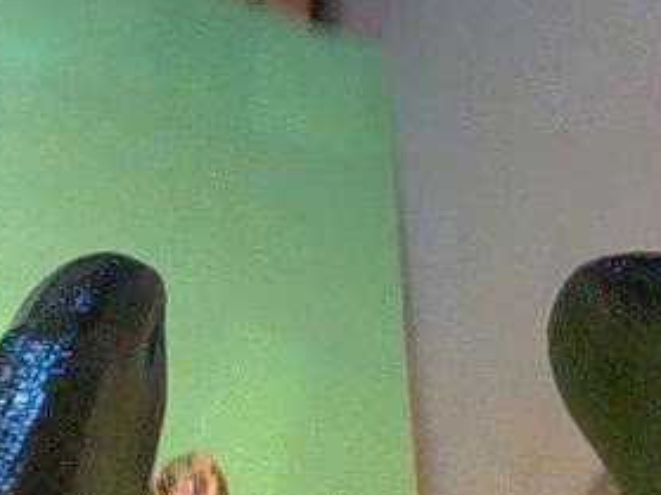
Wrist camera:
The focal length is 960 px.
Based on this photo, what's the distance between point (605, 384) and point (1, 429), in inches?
2.3
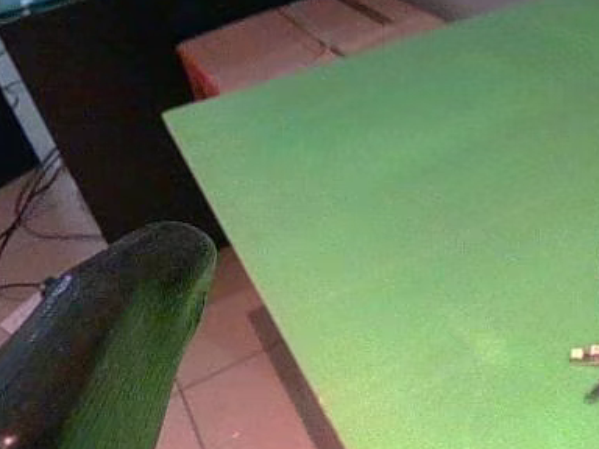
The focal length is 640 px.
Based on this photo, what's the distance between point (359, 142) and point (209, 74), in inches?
14.8
